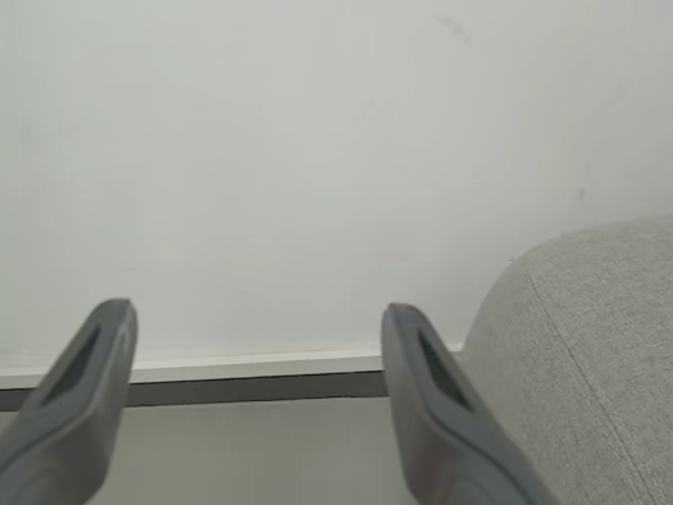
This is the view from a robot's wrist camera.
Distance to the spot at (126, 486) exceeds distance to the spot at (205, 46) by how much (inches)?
With the spot at (205, 46) set to zero depth, the spot at (126, 486) sits at 4 inches.
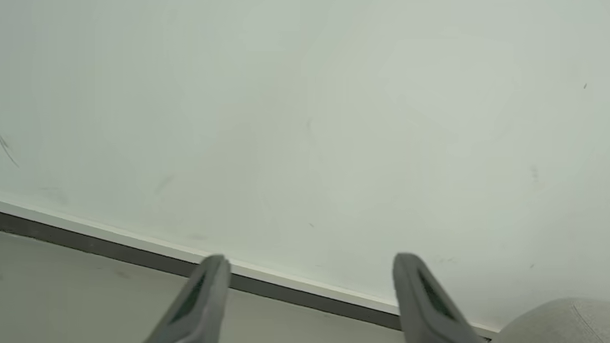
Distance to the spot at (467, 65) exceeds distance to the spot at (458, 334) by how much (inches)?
With the spot at (458, 334) set to zero depth, the spot at (467, 65) sits at 24 inches.
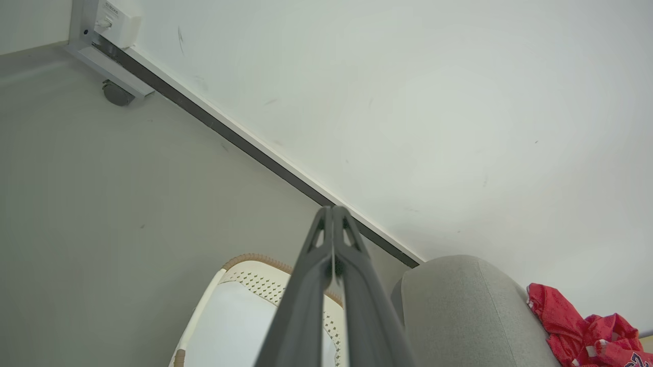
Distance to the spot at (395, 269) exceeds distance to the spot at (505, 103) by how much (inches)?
With the spot at (505, 103) set to zero depth, the spot at (395, 269) sits at 13 inches.
